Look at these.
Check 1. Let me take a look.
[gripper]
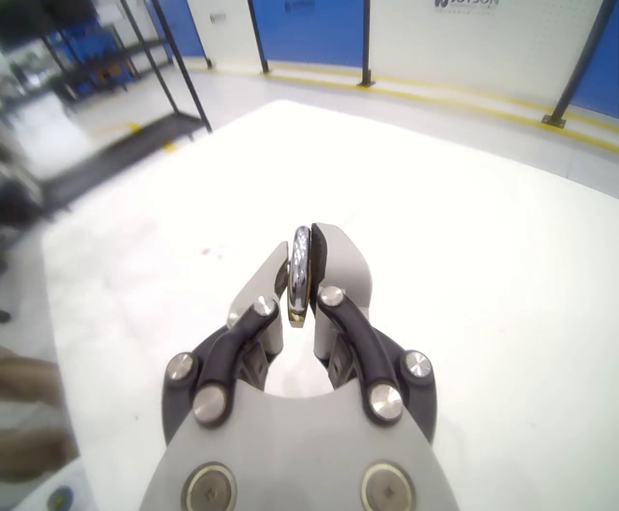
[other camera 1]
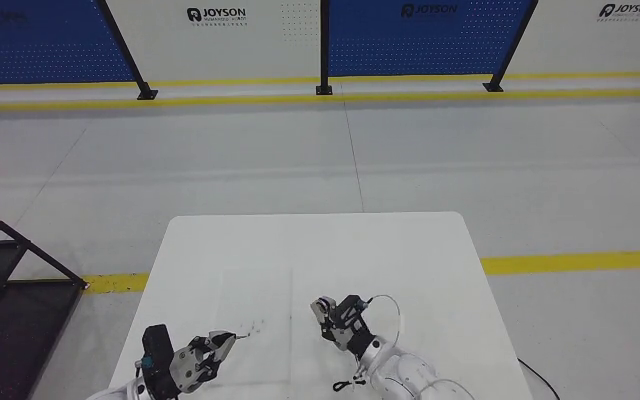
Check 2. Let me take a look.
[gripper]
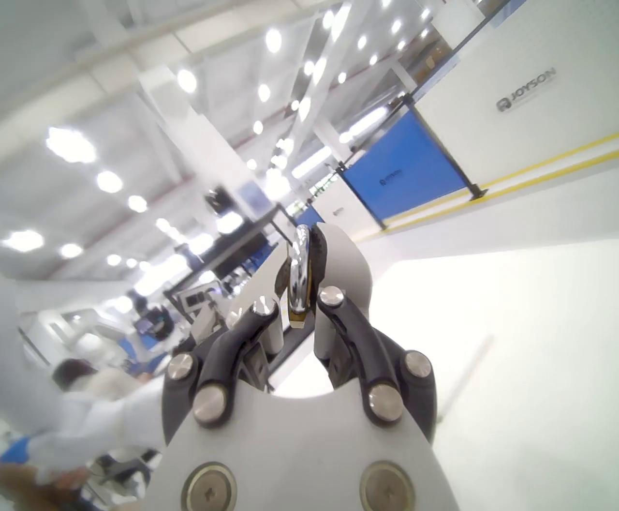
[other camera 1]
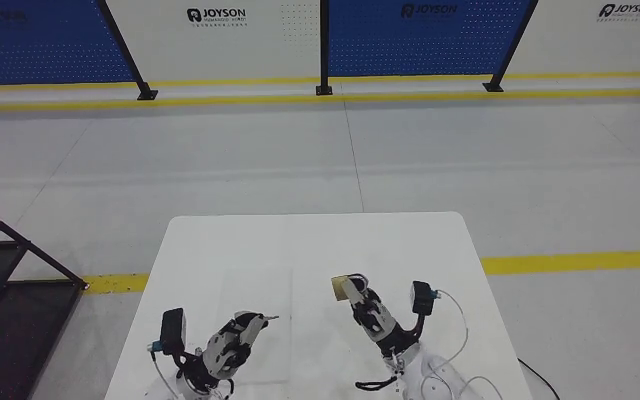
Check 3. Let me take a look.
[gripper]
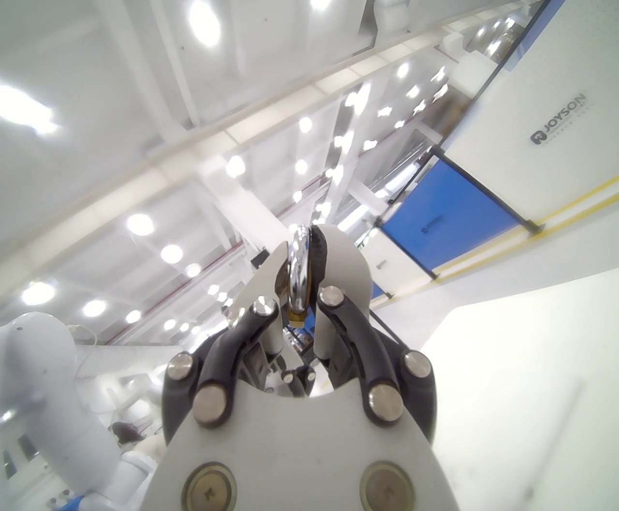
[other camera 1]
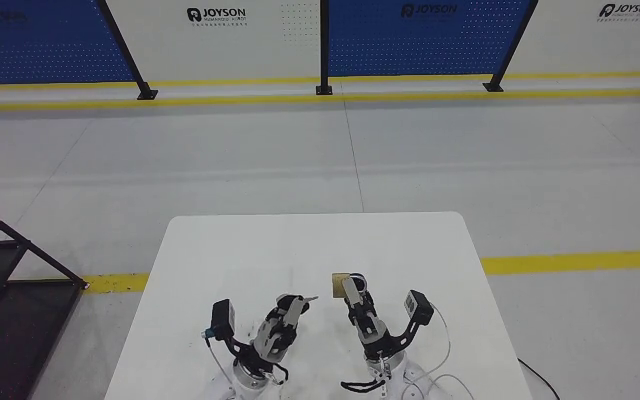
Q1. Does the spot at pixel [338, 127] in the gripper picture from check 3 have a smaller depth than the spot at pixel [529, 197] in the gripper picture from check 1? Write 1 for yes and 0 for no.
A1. 0

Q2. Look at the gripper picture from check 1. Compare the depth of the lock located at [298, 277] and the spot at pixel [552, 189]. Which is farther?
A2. The spot at pixel [552, 189].

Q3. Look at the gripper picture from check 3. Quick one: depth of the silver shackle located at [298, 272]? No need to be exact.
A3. Approximately 12 cm.

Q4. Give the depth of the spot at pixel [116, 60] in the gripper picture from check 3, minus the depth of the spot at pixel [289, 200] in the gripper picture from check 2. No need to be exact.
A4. -431 cm.

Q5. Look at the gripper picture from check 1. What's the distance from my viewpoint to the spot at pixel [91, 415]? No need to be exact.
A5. Approximately 20 cm.

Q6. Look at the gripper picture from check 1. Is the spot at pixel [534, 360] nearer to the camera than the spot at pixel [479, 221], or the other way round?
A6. The spot at pixel [534, 360].

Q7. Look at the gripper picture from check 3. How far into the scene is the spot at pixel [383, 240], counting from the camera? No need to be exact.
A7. Approximately 337 cm.

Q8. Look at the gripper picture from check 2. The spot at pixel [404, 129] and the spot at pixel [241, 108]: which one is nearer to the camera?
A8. The spot at pixel [404, 129].

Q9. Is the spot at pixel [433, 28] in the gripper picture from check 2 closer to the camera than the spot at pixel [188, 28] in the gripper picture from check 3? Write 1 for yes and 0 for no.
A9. 0

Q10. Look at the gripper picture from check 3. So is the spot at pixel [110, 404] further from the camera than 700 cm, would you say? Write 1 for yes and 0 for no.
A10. 0

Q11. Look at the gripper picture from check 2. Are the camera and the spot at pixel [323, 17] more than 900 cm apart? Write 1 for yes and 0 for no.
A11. 0

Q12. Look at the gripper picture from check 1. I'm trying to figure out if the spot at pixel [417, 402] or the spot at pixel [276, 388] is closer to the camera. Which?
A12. The spot at pixel [417, 402].

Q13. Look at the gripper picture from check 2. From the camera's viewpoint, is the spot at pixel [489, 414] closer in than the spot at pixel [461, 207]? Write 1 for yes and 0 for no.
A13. 1

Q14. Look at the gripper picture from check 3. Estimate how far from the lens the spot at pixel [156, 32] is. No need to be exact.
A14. Approximately 222 cm.

